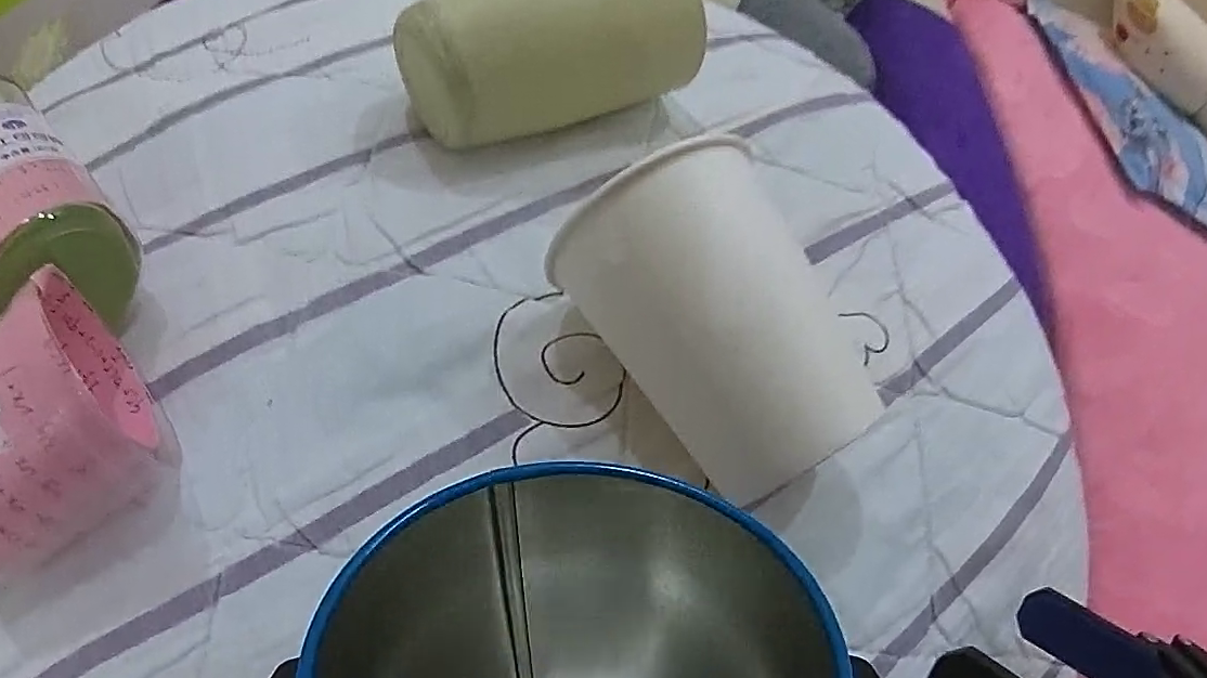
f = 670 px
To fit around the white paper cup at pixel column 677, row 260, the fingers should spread 5.7 cm.
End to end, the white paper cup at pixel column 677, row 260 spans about 8.7 cm.
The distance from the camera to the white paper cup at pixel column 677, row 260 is 16.1 cm.
